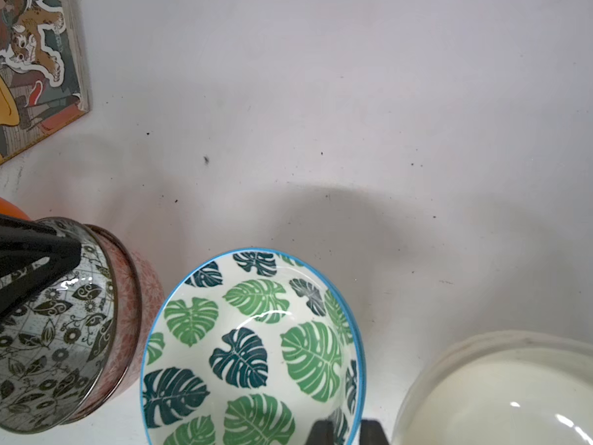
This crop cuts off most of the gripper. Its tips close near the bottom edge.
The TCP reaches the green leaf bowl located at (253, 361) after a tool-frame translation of 5.7 cm to the left, 6.7 cm down and 9.7 cm forward.
